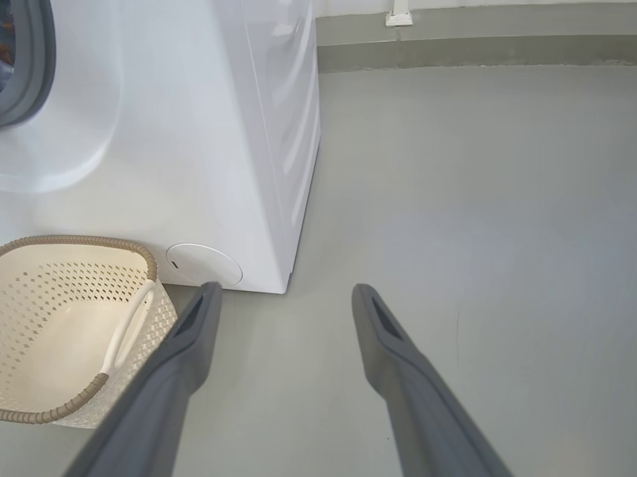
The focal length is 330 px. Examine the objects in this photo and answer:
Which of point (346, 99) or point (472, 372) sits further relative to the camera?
point (346, 99)

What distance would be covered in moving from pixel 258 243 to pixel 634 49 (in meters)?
1.01

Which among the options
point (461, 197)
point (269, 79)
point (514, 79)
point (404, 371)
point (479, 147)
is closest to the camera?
point (404, 371)

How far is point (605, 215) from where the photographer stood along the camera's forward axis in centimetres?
54.7

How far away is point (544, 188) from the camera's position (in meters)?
0.59

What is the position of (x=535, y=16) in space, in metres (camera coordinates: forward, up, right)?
(0.886, 0.571, 0.557)

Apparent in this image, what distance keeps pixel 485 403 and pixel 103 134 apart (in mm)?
492

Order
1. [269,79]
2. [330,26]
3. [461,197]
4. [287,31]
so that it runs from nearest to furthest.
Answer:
[269,79], [287,31], [461,197], [330,26]

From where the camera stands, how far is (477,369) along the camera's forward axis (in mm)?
413

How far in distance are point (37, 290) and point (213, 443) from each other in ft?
1.21

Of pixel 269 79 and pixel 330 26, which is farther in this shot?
pixel 330 26

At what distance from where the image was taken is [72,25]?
0.736 feet

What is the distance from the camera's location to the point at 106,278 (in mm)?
466

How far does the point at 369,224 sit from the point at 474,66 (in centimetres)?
59.3

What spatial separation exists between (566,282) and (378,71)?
686mm

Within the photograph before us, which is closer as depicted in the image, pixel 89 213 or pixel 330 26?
pixel 89 213

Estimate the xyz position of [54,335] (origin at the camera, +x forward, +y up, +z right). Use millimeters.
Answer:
(473, -158, -422)

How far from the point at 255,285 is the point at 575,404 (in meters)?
0.40

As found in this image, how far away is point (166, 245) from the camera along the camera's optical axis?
1.339 feet

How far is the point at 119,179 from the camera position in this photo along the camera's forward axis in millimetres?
323

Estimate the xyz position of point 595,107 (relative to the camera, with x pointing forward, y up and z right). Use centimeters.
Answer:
(72.6, 27.0, 56.6)

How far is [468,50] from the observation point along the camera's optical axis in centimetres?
84.3

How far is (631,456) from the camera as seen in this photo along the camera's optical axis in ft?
1.14
